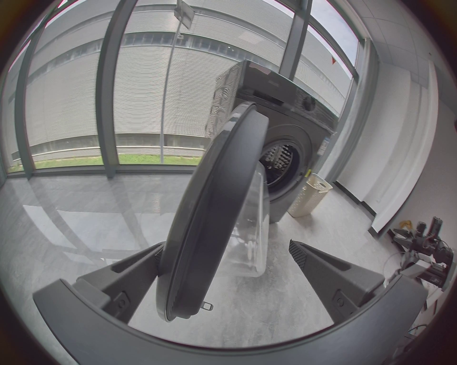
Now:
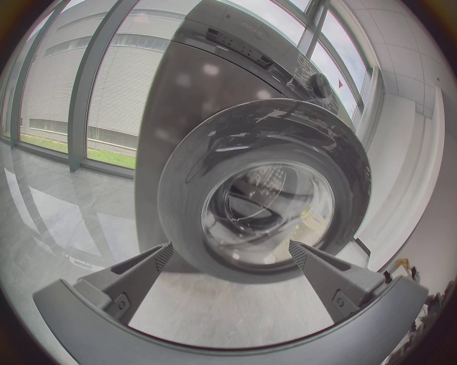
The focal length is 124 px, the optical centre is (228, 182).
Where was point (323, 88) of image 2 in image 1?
[310, 105]
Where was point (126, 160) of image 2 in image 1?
[158, 158]
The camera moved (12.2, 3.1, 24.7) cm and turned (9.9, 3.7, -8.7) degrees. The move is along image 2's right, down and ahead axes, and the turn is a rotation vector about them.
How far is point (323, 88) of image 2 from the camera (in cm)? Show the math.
In image 1: (310, 105)
Lens distortion: too large to triangulate
Depth by eye ≈ 19.1 cm
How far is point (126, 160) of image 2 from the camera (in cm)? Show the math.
In image 1: (158, 158)
Lens distortion: too large to triangulate
Depth by eye ≈ 83.3 cm
